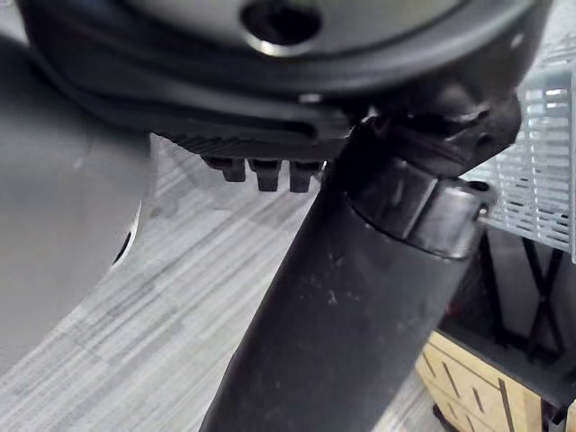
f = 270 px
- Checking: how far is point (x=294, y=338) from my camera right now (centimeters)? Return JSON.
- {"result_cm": 7.0}
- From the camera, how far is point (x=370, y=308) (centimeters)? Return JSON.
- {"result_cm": 6.6}
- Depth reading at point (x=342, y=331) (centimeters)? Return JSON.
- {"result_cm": 6.7}
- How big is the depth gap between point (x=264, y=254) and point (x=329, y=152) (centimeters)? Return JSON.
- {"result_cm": 68.2}
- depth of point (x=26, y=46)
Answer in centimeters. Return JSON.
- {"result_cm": 6.4}
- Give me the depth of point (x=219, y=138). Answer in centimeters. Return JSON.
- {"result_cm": 7.0}
